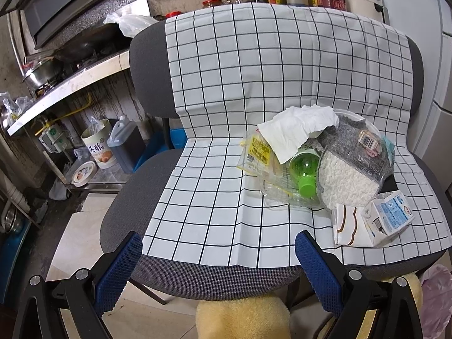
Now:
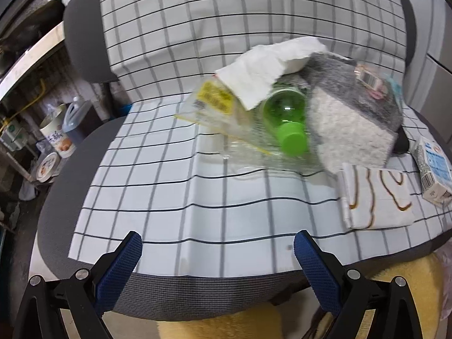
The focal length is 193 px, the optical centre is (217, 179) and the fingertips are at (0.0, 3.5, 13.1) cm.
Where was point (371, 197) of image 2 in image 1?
[354, 226]
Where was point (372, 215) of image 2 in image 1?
[353, 237]
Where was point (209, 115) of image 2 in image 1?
[256, 166]
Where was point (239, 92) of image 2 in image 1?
[275, 148]
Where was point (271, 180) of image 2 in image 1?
[291, 211]
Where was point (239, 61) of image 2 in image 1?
[276, 123]
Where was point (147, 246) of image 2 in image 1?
[207, 247]
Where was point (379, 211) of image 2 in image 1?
[358, 235]
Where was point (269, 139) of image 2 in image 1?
[292, 184]
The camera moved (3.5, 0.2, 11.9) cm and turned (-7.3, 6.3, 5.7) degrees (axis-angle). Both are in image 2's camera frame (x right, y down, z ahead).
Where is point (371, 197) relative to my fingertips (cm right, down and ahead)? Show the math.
In image 1: (354, 226)
Lens distortion: too large to triangulate
Estimated depth ≈ 15.5 cm
Right of the camera ≈ 16.1 cm
Down from the camera ≈ 1.9 cm
From the fingertips = (right, down, depth) - fingertips = (16.1, 1.9, 15.5) - (0.0, 3.5, 13.1) = (16.1, -1.6, 2.4) cm
Between the fingers? no
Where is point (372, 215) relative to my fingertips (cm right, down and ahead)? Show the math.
In image 1: (353, 237)
Lens distortion: too large to triangulate
Estimated depth ≈ 14.5 cm
Right of the camera ≈ 15.6 cm
Down from the camera ≈ 3.6 cm
From the fingertips = (right, down, depth) - fingertips = (15.6, 3.6, 14.5) - (0.0, 3.5, 13.1) = (15.6, 0.1, 1.4) cm
Between the fingers? no
